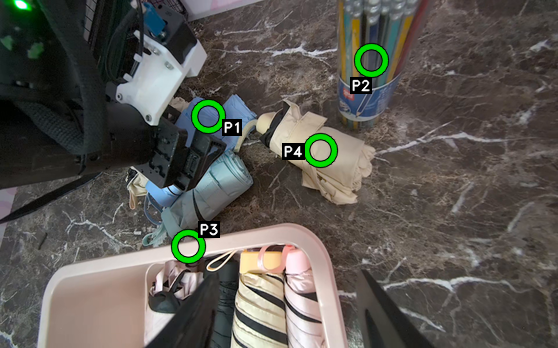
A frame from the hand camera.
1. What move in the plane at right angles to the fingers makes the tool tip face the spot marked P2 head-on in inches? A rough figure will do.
3 inches to the right and 4 inches up, then it's aligned.
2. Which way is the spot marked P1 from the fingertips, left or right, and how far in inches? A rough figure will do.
Roughly 4 inches to the left.
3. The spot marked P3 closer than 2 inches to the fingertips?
No.
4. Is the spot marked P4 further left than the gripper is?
No.
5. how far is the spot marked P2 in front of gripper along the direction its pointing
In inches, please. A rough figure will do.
I'd say 5 inches.
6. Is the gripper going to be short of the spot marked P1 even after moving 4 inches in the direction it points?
Yes.
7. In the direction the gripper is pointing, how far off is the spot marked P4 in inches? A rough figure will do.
The spot marked P4 is 7 inches ahead.
